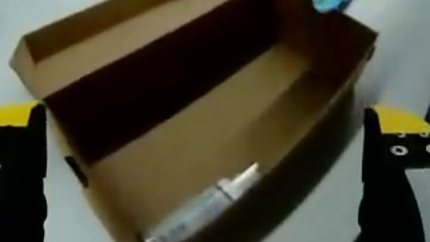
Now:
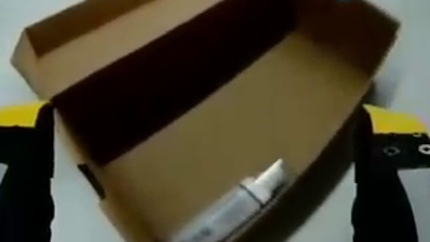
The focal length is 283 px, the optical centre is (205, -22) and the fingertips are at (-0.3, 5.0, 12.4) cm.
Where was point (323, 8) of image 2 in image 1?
[305, 21]
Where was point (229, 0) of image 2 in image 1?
[213, 13]
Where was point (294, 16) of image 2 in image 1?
[278, 28]
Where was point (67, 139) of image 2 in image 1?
[59, 139]
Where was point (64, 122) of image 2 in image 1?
[57, 122]
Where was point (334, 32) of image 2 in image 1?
[314, 44]
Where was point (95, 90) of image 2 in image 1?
[85, 92]
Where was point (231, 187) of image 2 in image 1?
[207, 187]
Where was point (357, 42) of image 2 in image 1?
[335, 53]
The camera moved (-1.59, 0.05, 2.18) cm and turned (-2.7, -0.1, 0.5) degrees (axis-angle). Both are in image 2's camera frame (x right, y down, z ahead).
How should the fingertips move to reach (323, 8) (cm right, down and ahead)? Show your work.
Same point in image 1: (305, 21)
Lens distortion: too large to triangulate
Estimated depth: about 30.8 cm
Right of the camera: about 13.7 cm
Down from the camera: about 3.6 cm
Offset = (right, down, depth) - fingertips = (13.7, 3.6, 30.8) - (-0.3, 5.0, 12.4) = (14.0, -1.4, 18.4) cm
Between the fingers? no
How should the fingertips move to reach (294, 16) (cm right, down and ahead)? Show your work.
Same point in image 1: (278, 28)
Lens distortion: too large to triangulate
Estimated depth: about 35.0 cm
Right of the camera: about 11.4 cm
Down from the camera: about 5.0 cm
Offset = (right, down, depth) - fingertips = (11.4, 5.0, 35.0) - (-0.3, 5.0, 12.4) = (11.7, 0.0, 22.6) cm
Between the fingers? no
